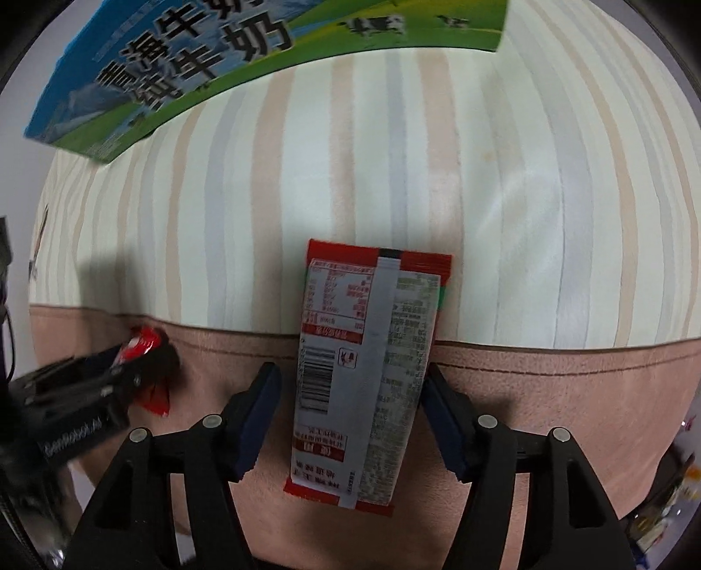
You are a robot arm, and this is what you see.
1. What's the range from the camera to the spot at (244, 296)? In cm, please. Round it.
The camera is 12 cm from the spot at (244, 296).
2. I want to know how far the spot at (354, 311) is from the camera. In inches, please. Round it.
Its depth is about 4 in.
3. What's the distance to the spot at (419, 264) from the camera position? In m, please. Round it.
0.10 m or so.
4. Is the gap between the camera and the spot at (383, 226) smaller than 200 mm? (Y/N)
Y
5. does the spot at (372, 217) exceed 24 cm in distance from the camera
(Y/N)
N
